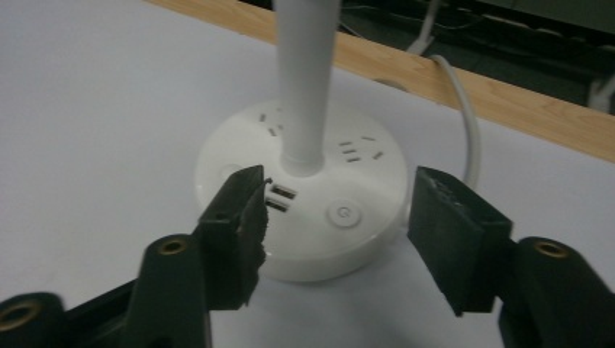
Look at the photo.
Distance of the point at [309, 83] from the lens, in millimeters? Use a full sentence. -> Along the camera's viewing axis, the point at [309, 83] is 126 millimeters out.
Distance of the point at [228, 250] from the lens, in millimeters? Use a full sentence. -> Along the camera's viewing axis, the point at [228, 250] is 73 millimeters out.
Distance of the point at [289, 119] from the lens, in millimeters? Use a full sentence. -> Along the camera's viewing axis, the point at [289, 119] is 144 millimeters out.
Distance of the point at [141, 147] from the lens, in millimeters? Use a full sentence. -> Along the camera's viewing axis, the point at [141, 147] is 216 millimeters out.
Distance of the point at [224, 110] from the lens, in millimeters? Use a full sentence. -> Along the camera's viewing axis, the point at [224, 110] is 242 millimeters out.
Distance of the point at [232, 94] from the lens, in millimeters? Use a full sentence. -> Along the camera's viewing axis, the point at [232, 94] is 255 millimeters out.
